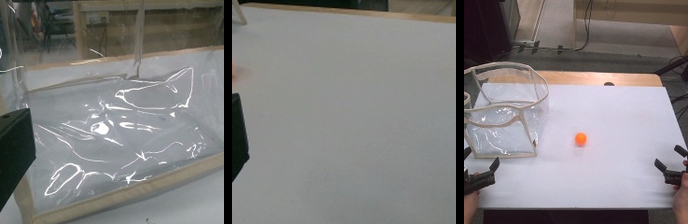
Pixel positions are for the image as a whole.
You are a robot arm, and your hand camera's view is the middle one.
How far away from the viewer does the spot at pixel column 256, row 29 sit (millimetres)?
Close to 467 mm.

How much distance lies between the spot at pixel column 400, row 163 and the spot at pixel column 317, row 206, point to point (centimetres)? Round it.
~6 cm

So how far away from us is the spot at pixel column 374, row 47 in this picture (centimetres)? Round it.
Somewhere near 33 cm.

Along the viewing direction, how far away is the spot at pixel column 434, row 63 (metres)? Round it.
About 0.28 m.

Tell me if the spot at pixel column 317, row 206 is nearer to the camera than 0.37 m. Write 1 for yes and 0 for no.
1

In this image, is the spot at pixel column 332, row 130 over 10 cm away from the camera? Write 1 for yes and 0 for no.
1

